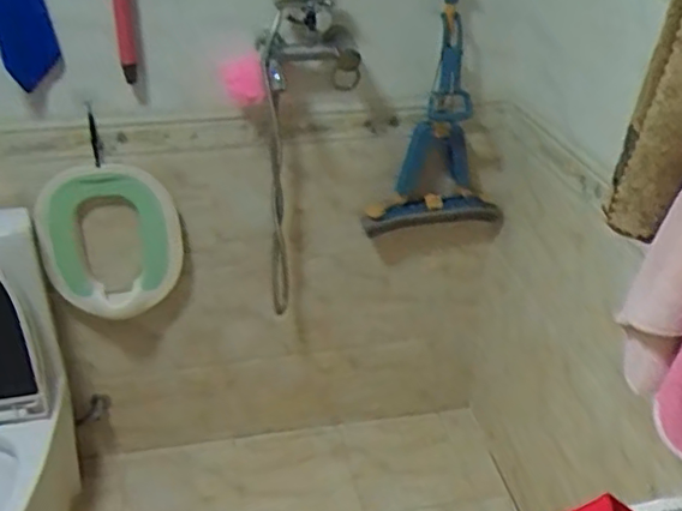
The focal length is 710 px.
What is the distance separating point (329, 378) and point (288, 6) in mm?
989

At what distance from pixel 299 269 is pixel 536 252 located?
1.878 feet

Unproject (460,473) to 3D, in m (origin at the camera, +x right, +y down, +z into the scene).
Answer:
(0.343, 0.626, 2.043)

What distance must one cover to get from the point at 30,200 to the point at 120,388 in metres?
0.556

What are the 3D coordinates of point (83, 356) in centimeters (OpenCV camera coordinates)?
(-63.0, 24.8, 174.0)

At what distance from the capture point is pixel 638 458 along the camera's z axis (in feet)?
4.645

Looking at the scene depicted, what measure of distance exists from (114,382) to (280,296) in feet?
1.552

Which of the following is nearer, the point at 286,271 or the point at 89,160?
the point at 89,160

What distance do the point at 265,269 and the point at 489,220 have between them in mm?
549

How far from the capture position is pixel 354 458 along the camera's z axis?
2011 mm

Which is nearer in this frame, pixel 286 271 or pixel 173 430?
pixel 286 271

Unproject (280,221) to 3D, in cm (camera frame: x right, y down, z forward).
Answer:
(-14.3, -8.1, 167.5)

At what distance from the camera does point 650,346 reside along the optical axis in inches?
36.39

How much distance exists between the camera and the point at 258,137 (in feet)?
5.028

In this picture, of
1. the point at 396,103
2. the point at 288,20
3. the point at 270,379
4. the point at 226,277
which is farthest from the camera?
the point at 270,379

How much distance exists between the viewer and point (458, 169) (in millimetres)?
1690

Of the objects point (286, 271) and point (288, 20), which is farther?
point (286, 271)

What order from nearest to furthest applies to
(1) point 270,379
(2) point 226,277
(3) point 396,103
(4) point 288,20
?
(4) point 288,20 → (3) point 396,103 → (2) point 226,277 → (1) point 270,379

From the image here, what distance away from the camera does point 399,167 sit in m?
1.574

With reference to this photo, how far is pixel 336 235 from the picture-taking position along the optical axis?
169.8cm

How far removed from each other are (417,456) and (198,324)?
740 millimetres

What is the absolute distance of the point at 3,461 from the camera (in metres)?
1.503

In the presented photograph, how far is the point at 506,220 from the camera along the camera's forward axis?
1.812 metres
